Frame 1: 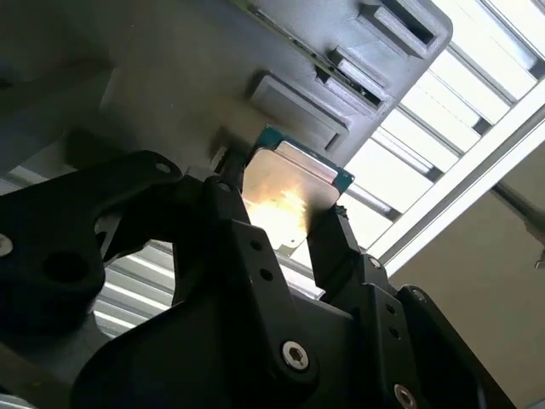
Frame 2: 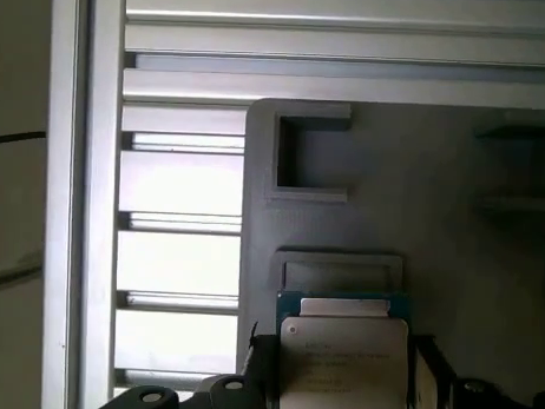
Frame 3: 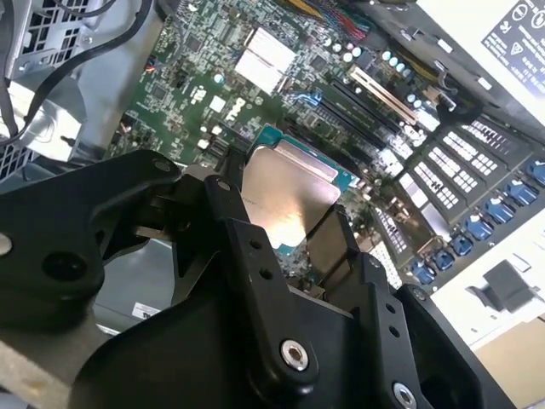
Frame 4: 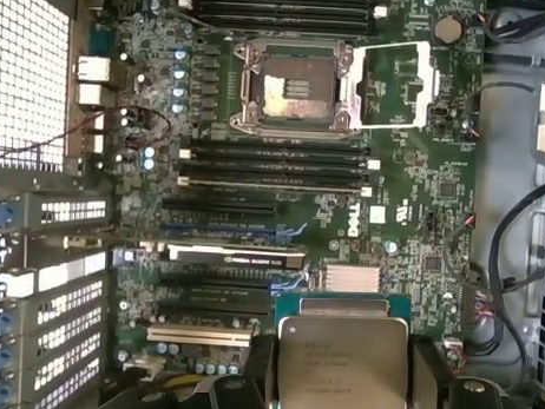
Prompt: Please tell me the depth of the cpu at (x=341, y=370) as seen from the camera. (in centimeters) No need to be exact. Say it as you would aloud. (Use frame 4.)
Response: fifteen centimetres

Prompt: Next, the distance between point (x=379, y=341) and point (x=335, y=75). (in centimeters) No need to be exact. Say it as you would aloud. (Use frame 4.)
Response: twenty-six centimetres

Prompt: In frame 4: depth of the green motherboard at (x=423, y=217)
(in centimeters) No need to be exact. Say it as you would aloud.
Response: thirty-six centimetres

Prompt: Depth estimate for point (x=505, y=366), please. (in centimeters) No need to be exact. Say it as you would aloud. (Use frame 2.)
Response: twenty-one centimetres

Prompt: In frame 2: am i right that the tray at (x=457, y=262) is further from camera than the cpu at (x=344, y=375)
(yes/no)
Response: yes

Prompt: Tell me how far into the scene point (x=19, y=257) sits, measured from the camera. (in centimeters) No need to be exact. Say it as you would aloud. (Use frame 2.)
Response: one hundred twelve centimetres

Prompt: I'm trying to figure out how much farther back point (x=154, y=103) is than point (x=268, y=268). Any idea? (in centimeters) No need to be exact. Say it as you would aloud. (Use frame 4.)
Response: eight centimetres

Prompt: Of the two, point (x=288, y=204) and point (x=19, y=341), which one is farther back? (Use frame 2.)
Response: point (x=19, y=341)

